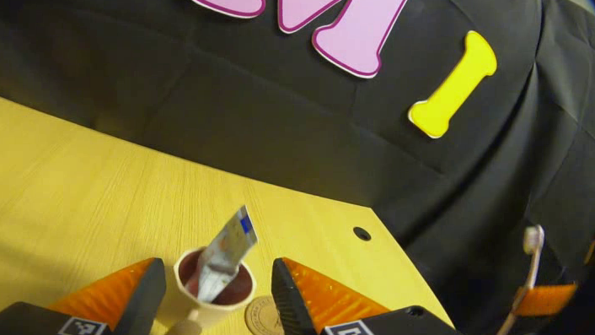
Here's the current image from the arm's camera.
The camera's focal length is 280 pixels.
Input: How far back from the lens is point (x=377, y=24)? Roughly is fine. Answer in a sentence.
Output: The camera's distance to point (x=377, y=24) comes out to 37 cm.
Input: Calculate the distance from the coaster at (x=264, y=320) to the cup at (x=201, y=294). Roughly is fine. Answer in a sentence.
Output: distance from the coaster at (x=264, y=320) to the cup at (x=201, y=294) is roughly 13 cm
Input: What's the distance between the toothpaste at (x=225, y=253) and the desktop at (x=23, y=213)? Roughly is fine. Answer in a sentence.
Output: From the toothpaste at (x=225, y=253) to the desktop at (x=23, y=213) it is 26 cm.
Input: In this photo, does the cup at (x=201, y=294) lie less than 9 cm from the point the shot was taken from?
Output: no
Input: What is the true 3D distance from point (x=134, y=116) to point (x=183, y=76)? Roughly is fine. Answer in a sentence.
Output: Between point (x=134, y=116) and point (x=183, y=76), the distance is 13 cm.
